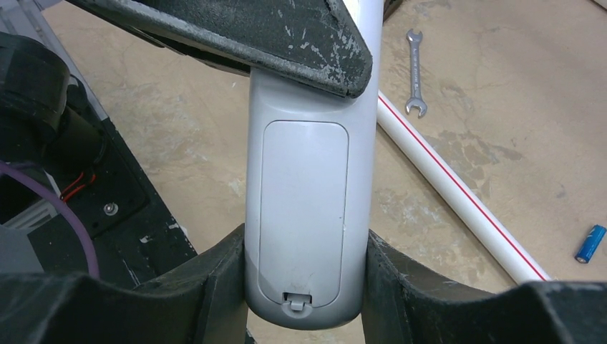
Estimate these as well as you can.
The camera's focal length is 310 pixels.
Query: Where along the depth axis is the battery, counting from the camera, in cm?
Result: The battery appears at a camera distance of 29.9cm.
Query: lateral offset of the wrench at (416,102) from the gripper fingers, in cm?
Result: Relative to the jaws, the side-to-side position of the wrench is 12.8cm to the right.
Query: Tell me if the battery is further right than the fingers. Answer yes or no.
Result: yes
